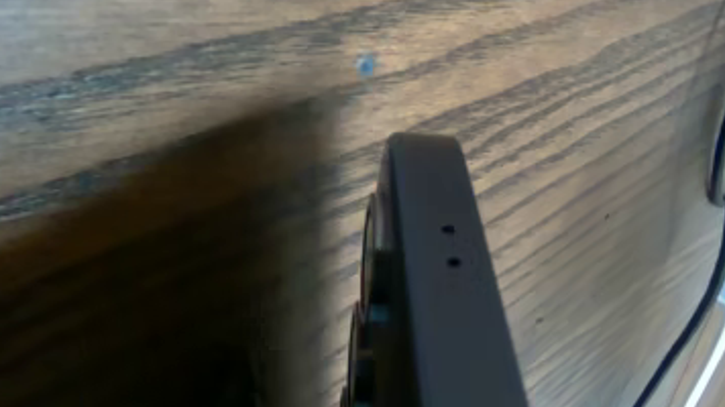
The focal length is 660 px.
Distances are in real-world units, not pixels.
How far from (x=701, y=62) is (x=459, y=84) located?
14.2 cm

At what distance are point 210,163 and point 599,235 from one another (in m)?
0.158

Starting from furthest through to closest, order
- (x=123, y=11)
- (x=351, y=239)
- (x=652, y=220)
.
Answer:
(x=652, y=220) → (x=351, y=239) → (x=123, y=11)

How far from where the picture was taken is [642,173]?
214 mm

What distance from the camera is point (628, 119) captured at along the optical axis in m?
0.183

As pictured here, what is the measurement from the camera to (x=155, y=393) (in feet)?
0.290

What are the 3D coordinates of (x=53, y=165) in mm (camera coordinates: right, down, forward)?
(-30, -4, 63)

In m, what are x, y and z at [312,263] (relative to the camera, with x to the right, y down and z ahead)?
(-0.008, 0.009, 0.102)

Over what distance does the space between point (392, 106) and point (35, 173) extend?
5.3cm

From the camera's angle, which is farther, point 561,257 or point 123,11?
point 561,257

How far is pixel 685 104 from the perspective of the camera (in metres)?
0.220

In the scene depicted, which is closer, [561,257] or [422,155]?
[422,155]

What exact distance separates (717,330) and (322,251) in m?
0.486

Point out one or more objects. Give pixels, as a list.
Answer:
- thick white cord [709,373]

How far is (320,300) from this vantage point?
0.108m

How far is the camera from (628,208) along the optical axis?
0.218m

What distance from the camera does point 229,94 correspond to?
76 mm

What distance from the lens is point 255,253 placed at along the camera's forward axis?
0.091m
